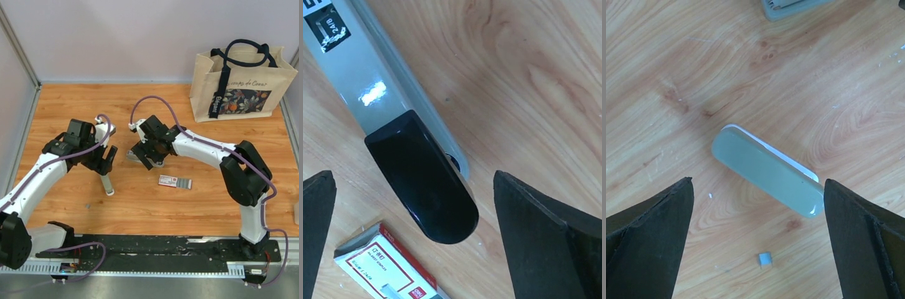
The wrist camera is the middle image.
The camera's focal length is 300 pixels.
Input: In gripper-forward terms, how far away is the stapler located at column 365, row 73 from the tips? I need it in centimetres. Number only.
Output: 2
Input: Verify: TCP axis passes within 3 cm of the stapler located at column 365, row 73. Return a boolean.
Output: False
